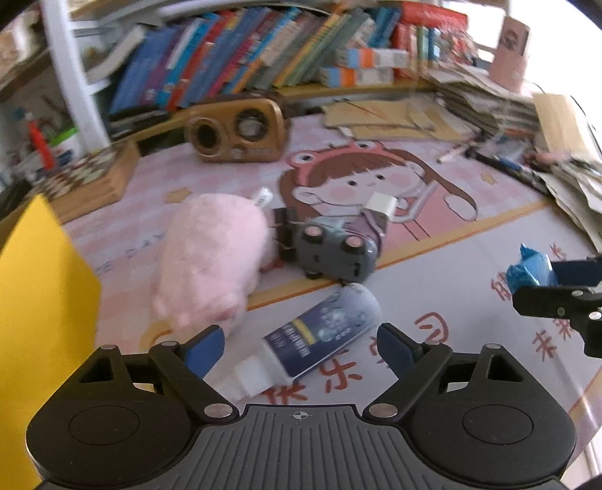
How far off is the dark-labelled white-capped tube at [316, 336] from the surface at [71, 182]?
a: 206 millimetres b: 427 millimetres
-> b
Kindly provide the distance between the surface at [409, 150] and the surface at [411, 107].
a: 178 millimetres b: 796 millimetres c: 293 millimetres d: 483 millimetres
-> a
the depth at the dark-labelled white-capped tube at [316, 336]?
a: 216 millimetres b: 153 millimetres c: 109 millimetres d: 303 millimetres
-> b
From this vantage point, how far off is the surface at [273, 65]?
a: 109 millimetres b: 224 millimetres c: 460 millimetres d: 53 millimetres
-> c
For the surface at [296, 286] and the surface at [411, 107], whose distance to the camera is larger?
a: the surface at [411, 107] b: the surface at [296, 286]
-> a
